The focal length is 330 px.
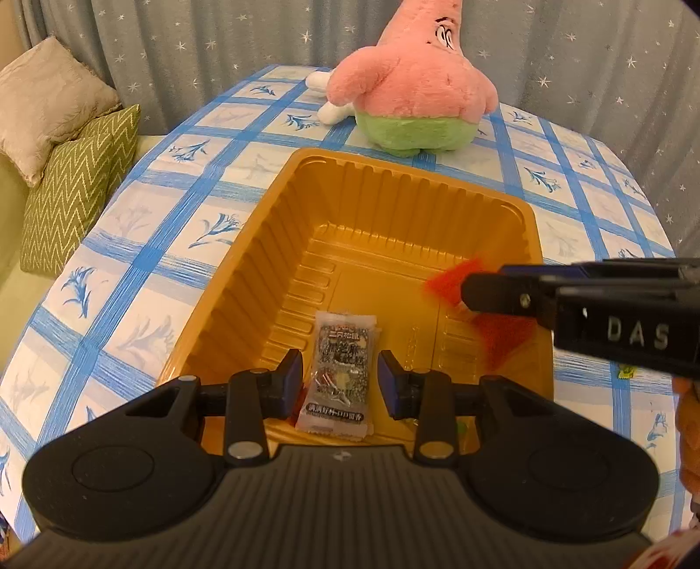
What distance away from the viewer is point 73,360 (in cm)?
20.3

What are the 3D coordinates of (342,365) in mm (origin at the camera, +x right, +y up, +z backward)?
(0, -55, -200)

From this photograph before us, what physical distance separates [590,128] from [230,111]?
2.407 feet

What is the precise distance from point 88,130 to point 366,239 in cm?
89.9

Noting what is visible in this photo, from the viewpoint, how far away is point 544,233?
12.15 inches

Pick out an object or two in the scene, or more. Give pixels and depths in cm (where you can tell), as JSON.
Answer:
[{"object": "blue-checked tablecloth", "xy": [145, 280], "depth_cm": 25.6}, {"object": "deep rectangular tray", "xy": [385, 244], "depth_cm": 28.9}, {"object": "clear grey-printed snack packet", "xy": [339, 376]}, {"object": "pink star-shaped plush toy", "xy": [411, 88], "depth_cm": 28.1}]

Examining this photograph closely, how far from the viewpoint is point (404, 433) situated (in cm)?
19.4

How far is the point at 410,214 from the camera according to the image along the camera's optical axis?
27.3 centimetres

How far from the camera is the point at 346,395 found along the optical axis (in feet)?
0.618

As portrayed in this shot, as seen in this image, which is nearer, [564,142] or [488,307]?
[488,307]

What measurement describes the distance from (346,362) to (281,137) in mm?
313

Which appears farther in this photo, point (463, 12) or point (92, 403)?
point (463, 12)

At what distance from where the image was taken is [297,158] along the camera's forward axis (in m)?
0.258

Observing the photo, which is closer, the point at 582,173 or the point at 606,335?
the point at 606,335

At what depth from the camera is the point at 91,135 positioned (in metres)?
0.629

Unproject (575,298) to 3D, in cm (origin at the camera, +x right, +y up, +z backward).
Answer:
(7.1, -0.6, -8.0)

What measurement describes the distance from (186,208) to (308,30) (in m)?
0.504

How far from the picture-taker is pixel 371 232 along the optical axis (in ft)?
0.963
